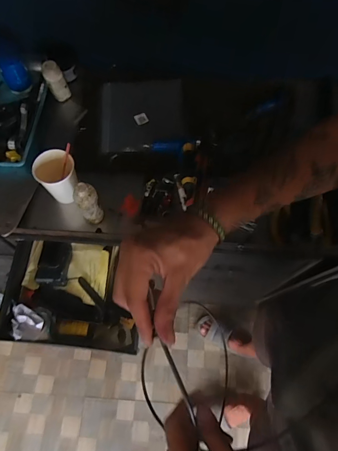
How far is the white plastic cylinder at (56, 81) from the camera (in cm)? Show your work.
Edge pixels: (45, 61), (65, 100)
Physical size ≈ 9.5 cm
Size in the image = √((65 - 45)² + (100 - 61)²) = 44 px
Focal length ≈ 320 px
Distance = focal length × physical size / size in the image = 320 × 9.5 / 44 = 69.1 cm
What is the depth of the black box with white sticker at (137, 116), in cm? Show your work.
Edge pixels: (100, 116), (182, 116)
Physical size ≈ 18.1 cm
Size in the image = 182 - 100 = 82 px
Distance = focal length × physical size / size in the image = 320 × 18.1 / 82 = 70.6 cm
